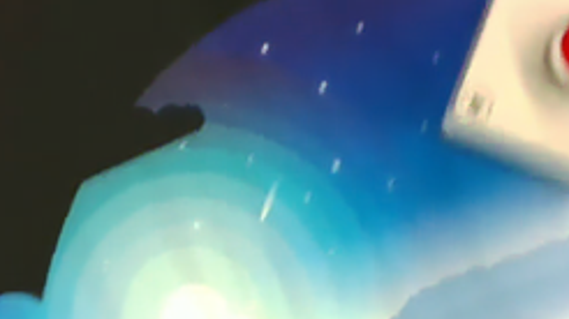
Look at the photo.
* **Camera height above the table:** 46cm
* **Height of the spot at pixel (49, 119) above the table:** 0cm
